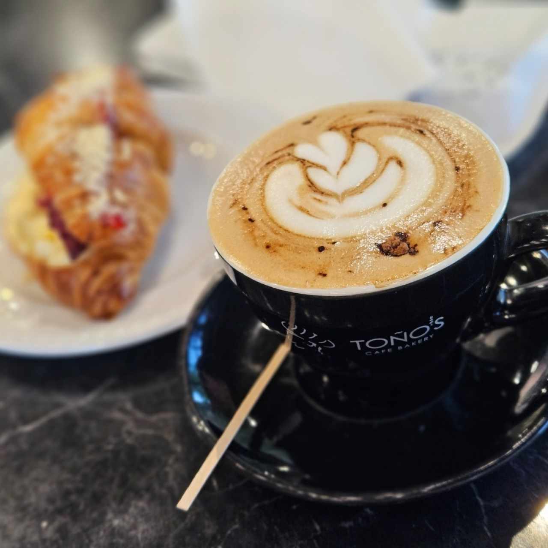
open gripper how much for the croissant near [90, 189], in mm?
I'd estimate 65 mm.
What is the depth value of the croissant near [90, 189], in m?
0.376 m from the camera.
